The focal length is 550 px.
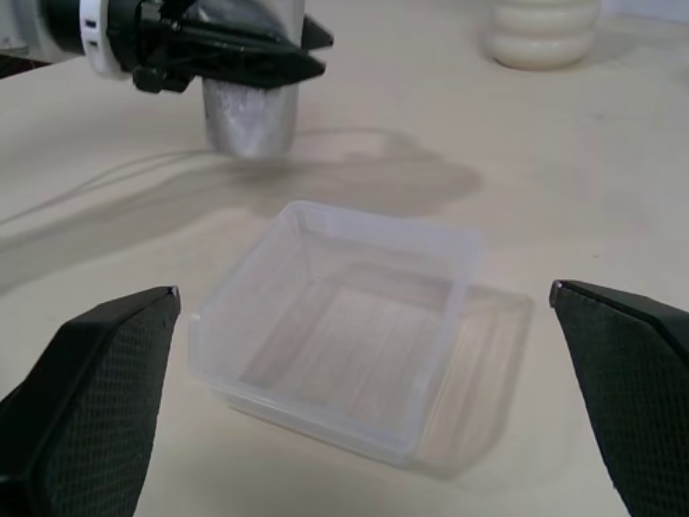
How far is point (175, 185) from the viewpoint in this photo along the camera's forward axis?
40.9 cm

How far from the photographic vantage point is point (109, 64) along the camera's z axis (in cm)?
27.6

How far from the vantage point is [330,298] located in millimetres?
299

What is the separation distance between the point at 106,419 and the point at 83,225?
0.341m

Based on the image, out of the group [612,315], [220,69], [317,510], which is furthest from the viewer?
[220,69]

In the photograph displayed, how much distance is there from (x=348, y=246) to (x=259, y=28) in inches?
4.71

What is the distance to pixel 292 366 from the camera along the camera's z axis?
26.3 cm

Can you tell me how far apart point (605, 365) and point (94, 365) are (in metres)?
0.074

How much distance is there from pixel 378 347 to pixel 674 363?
8.01 inches

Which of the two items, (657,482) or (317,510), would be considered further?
(317,510)

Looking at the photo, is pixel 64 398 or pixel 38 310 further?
pixel 38 310

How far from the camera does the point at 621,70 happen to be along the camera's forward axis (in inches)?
21.00

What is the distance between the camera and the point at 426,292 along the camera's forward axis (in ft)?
0.974

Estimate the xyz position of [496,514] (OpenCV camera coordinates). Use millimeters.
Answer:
(55, 92, 201)

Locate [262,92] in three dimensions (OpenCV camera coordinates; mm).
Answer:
(-44, -87, 289)

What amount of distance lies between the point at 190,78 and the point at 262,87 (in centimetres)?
3.8

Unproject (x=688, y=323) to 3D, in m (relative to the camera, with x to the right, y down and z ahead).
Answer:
(0.046, 0.009, 0.076)

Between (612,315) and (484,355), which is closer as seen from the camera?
(612,315)

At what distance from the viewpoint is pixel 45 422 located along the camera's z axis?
0.058m

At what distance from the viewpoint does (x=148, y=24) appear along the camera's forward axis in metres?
0.263

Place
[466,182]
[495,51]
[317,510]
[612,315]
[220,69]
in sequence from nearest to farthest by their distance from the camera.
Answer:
[612,315], [317,510], [220,69], [466,182], [495,51]

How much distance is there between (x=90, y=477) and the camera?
0.064 m
